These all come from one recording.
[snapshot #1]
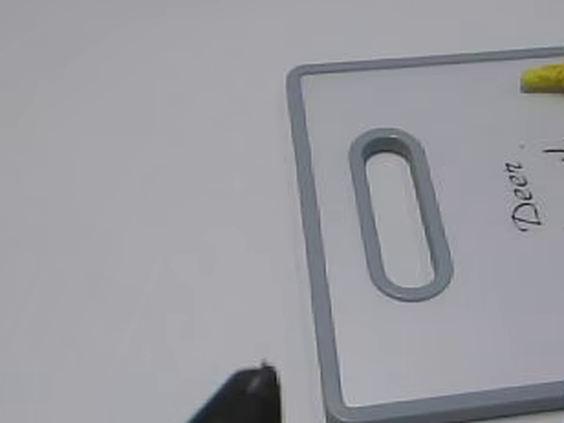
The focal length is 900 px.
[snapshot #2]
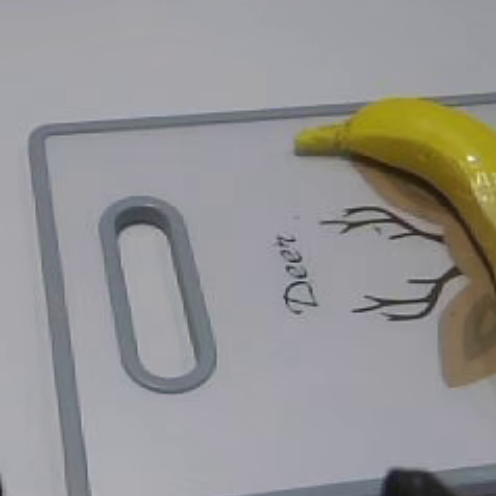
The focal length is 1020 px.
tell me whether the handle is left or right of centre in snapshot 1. right
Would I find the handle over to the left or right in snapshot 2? left
